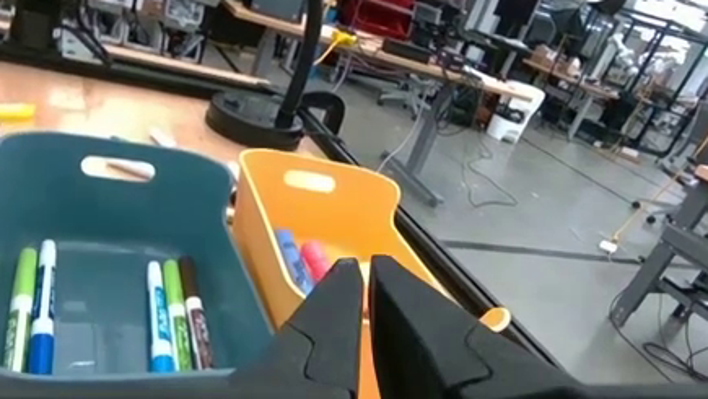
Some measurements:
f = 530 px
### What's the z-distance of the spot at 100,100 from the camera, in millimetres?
608 millimetres

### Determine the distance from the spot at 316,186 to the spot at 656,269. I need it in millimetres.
2565 millimetres

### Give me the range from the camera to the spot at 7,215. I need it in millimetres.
299 millimetres

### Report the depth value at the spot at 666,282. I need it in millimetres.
2702 millimetres

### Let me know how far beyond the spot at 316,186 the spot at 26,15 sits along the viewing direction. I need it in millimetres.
158 millimetres

